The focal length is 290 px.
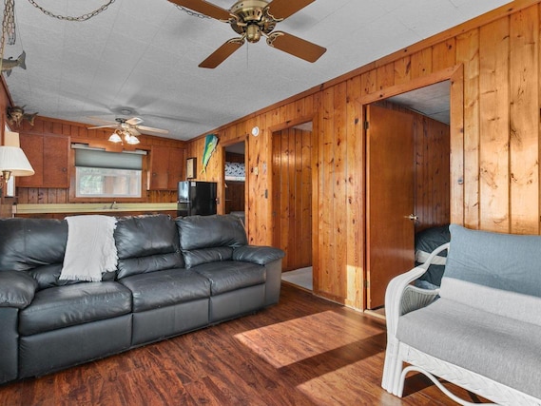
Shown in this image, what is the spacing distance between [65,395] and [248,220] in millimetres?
3501

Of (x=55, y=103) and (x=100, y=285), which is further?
(x=55, y=103)

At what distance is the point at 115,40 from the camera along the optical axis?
246cm

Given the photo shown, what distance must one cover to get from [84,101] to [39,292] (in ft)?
10.0

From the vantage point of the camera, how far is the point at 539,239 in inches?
71.6

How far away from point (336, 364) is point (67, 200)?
5.31 meters

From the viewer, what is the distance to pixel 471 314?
1771 mm

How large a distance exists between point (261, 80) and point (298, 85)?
0.46 m

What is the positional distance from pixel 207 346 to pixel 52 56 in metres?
3.04

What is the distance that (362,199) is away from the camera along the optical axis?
3.11 metres

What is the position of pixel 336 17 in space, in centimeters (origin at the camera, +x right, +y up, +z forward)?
(49, 139, 221)

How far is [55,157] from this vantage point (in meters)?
4.94

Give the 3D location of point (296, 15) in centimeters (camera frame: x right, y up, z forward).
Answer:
(19, 139, 218)

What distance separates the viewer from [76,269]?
7.54 feet

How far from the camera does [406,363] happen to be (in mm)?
2005

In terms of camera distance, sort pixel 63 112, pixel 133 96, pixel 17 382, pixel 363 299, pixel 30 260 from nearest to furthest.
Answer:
1. pixel 17 382
2. pixel 30 260
3. pixel 363 299
4. pixel 133 96
5. pixel 63 112

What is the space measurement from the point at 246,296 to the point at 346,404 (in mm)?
1366

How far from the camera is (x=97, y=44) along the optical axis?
8.25 feet

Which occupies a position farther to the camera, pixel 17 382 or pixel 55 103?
pixel 55 103

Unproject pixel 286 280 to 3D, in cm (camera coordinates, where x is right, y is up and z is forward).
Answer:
(23, -113, 425)

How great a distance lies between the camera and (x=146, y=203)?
604 centimetres

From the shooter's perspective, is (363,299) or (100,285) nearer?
(100,285)

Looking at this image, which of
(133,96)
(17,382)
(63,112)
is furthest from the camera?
(63,112)
